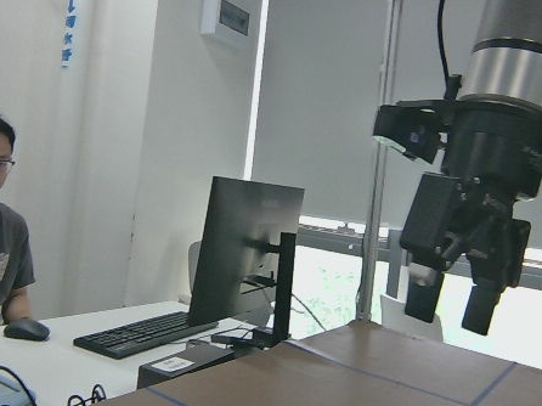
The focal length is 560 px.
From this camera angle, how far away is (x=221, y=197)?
1.17 meters

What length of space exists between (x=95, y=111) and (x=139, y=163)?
1.222 feet

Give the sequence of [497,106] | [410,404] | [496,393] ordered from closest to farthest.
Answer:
[497,106]
[410,404]
[496,393]

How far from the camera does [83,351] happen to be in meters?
1.30

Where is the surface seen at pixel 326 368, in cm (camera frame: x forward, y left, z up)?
(109.8, -10.6, -31.9)

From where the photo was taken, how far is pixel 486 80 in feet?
1.43

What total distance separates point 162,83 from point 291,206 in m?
1.29

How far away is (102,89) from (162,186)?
1.734ft

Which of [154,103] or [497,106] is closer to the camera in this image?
[497,106]

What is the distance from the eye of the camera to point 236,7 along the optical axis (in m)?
2.90

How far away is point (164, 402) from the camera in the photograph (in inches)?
33.39

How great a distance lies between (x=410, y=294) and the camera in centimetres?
43.2

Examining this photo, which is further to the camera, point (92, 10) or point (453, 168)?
point (92, 10)

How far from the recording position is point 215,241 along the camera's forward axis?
117.4 centimetres

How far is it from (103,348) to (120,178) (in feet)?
4.34

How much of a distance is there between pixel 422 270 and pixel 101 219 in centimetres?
232.9

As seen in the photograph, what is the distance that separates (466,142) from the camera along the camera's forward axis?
0.44m

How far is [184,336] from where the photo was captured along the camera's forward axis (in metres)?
1.49

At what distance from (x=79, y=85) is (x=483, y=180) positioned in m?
2.47

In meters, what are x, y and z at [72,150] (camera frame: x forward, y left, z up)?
(2.611, 0.925, 0.246)

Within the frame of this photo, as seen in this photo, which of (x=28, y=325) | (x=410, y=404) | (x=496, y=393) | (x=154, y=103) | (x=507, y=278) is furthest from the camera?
(x=154, y=103)

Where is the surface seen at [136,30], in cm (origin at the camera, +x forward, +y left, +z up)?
(251.1, 60.4, 77.4)

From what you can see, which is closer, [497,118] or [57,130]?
[497,118]
